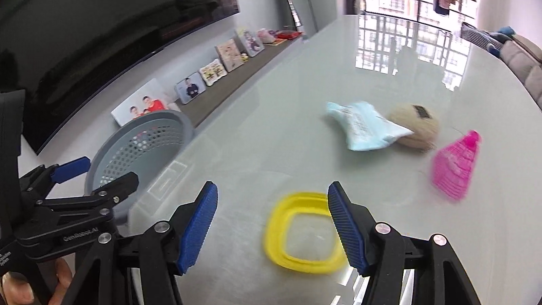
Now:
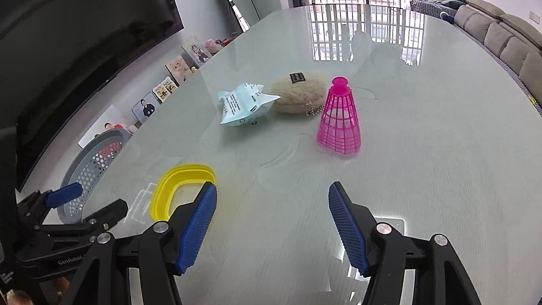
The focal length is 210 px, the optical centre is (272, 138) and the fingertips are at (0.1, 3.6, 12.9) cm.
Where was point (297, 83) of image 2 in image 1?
[424, 119]
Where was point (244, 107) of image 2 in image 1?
[375, 133]
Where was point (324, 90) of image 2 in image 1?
[439, 130]
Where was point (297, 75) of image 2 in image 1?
[421, 109]
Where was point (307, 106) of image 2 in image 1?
[426, 143]
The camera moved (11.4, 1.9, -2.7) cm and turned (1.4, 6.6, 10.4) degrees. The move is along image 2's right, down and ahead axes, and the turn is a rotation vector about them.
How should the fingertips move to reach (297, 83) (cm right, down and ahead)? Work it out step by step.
In image 1: (424, 119)
Lens distortion: too large to triangulate
Depth ≈ 23.7 cm
Right of the camera ≈ 3.0 cm
Down from the camera ≈ -6.4 cm
From the fingertips = (right, down, depth) - fingertips = (3.0, -6.4, 23.7) - (0.1, 3.6, 12.9) = (2.9, -10.0, 10.8) cm
Between the fingers? no
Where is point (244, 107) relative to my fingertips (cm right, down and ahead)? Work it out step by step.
In image 1: (375, 133)
Lens distortion: too large to triangulate
Depth ≈ 23.7 cm
Right of the camera = (x - centre x) * depth / focal length = (244 - 272) * 23.7 / 210 = -3.2 cm
Down from the camera = (y - centre y) * depth / focal length = (107 - 138) * 23.7 / 210 = -3.5 cm
From the fingertips = (right, down, depth) - fingertips = (-3.2, -3.5, 23.7) - (0.1, 3.6, 12.9) = (-3.3, -7.1, 10.8) cm
Between the fingers? no
